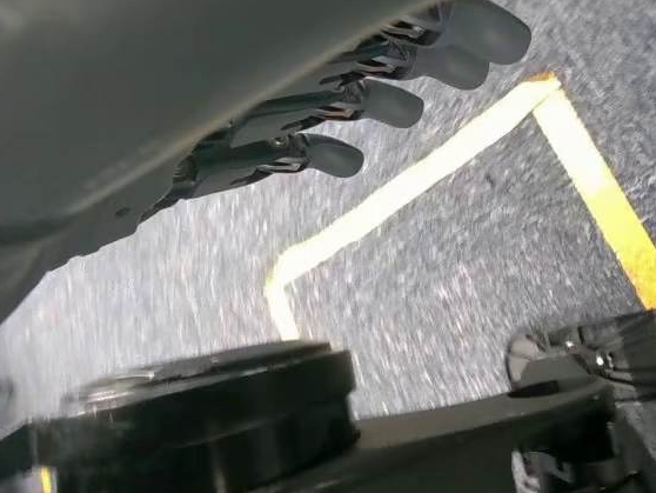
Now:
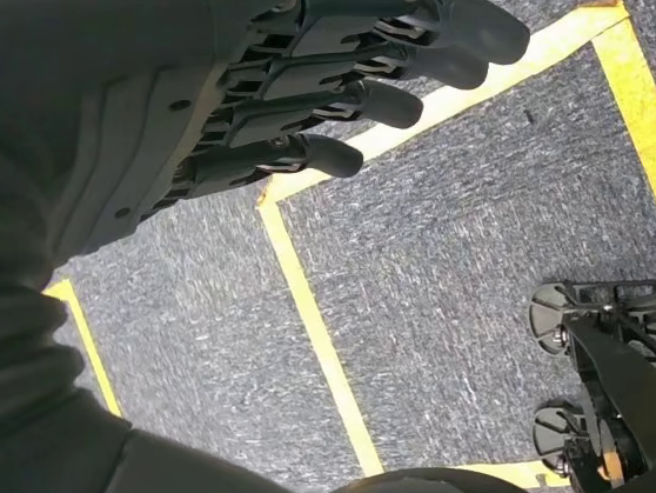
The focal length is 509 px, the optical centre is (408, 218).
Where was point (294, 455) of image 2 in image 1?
out of view
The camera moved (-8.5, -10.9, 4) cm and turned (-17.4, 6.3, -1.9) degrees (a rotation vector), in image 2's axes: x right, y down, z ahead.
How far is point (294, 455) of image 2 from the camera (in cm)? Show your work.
Match in image 1: out of view, so can't triangulate
Estimated depth ≈ 71.7 cm
